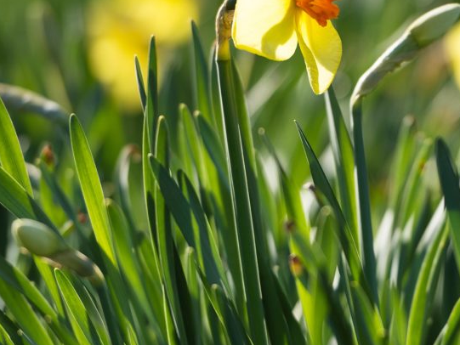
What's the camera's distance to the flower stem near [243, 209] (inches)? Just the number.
18.0
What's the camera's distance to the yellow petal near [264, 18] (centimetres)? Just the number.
44.8
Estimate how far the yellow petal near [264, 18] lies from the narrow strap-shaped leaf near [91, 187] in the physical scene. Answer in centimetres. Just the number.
8.8
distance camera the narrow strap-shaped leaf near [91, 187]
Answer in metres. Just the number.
0.475
